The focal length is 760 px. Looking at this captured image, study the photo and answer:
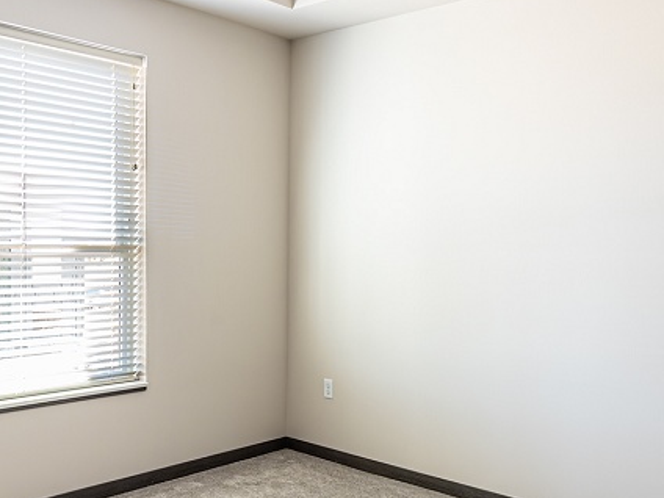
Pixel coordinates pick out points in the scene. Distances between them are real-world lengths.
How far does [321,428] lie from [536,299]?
1654 mm

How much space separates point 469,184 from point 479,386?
1039mm

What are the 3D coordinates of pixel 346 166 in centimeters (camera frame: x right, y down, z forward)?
(9, -49, 449)

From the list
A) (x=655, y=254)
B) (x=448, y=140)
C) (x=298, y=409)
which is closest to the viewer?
(x=655, y=254)

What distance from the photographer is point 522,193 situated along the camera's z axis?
3727 millimetres

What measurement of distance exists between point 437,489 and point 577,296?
130 centimetres

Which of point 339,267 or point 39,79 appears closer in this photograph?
point 39,79

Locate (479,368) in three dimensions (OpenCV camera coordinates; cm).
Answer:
(75, 61, 387)

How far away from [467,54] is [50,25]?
6.76ft

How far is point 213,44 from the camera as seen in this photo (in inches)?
170

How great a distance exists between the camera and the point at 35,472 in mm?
3517

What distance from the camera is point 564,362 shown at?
3.56m

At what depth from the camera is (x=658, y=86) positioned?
3.29 meters

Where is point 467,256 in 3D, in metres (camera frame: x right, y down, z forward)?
(0.70, 0.04, 3.93)

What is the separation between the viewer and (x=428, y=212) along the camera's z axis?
4097 mm

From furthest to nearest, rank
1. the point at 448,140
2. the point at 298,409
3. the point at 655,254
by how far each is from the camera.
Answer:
the point at 298,409 > the point at 448,140 > the point at 655,254

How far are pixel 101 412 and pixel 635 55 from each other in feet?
9.98

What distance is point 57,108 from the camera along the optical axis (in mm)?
3643

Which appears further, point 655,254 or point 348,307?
point 348,307

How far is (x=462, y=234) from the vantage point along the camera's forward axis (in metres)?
3.95

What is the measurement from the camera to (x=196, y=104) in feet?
13.9

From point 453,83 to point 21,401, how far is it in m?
2.66

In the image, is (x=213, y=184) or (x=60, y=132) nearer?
(x=60, y=132)
